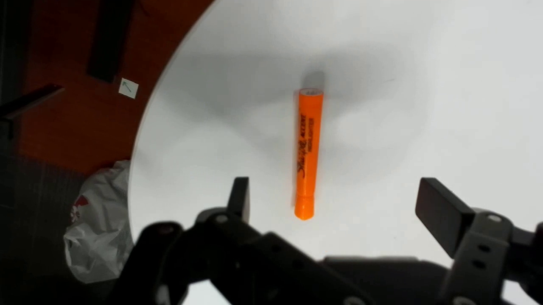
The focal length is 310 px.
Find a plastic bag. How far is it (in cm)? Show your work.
Pixel: (102, 229)
Edge pixels: (95, 173), (100, 281)
Span in pixels = √((100 − 95)² + (281 − 173)²) = 108 px
Real span ≈ 32.9 cm
Depth = focal length × real span ÷ span in pixels = 310 × 32.9 ÷ 108 = 94.4 cm
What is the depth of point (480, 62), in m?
0.233
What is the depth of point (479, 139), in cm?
26.6
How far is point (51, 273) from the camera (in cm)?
124.8
